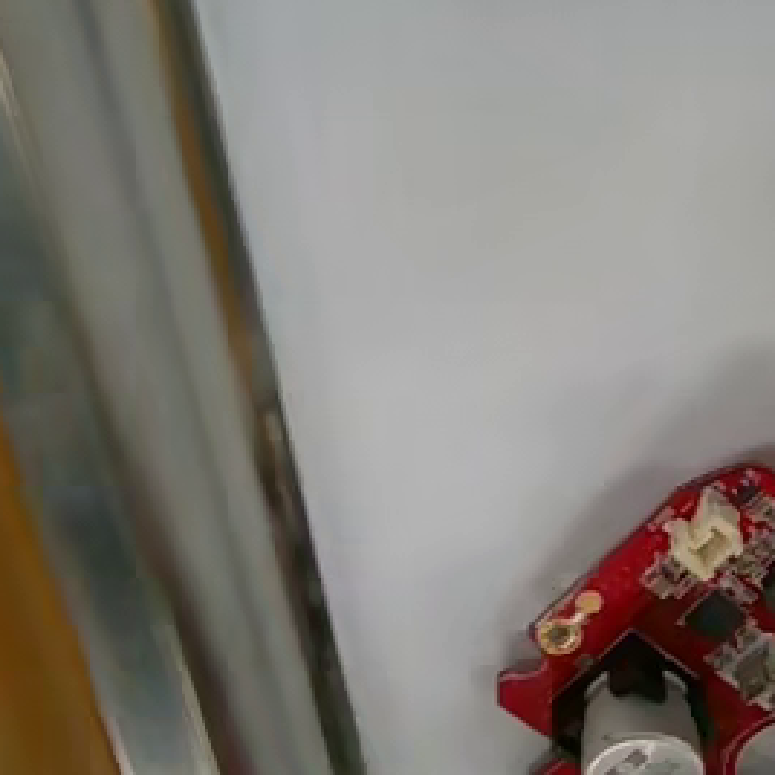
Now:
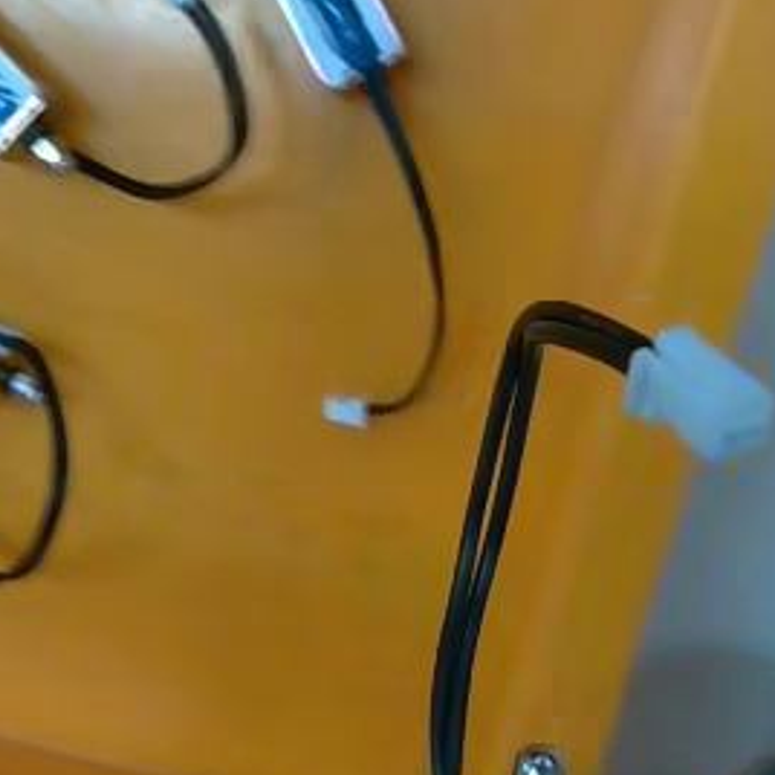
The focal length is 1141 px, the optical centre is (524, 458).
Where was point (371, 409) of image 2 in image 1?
out of view
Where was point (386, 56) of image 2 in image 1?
out of view
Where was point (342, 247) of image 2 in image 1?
out of view
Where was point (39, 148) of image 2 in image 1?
out of view
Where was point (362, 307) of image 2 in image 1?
out of view
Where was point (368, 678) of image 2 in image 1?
out of view
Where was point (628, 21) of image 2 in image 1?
out of view
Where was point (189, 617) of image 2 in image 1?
out of view
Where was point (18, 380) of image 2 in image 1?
out of view
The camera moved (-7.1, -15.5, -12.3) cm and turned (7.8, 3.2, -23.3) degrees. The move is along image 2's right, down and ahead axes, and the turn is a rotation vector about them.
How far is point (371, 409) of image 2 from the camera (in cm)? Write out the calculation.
Same point in image 1: out of view, so can't triangulate
Estimated depth ≈ 22.7 cm
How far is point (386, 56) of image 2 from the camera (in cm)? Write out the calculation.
Same point in image 1: out of view, so can't triangulate
Estimated depth ≈ 20.0 cm
